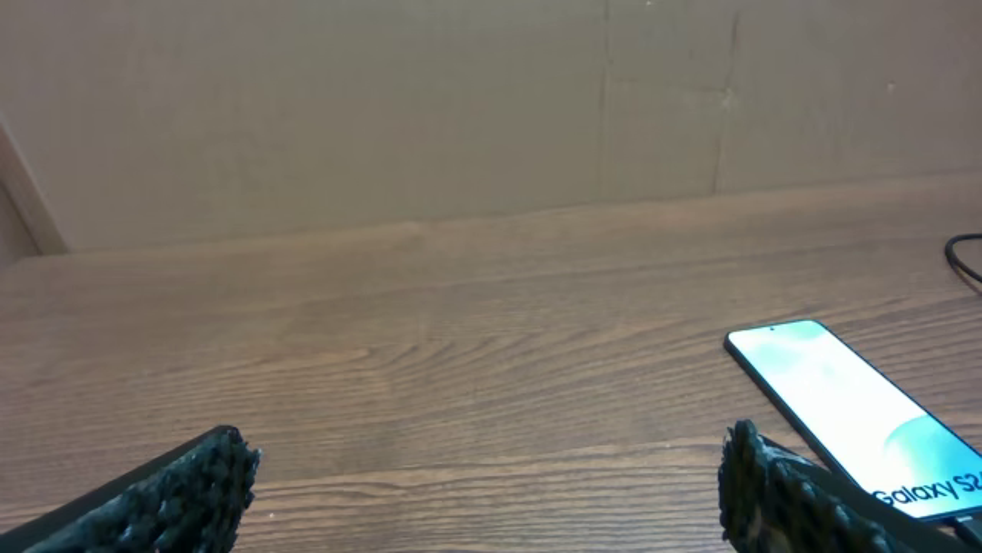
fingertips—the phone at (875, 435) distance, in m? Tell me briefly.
It measures 0.297 m.
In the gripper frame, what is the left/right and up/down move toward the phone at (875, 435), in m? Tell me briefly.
You'd move 0.221 m right and 0.135 m down.
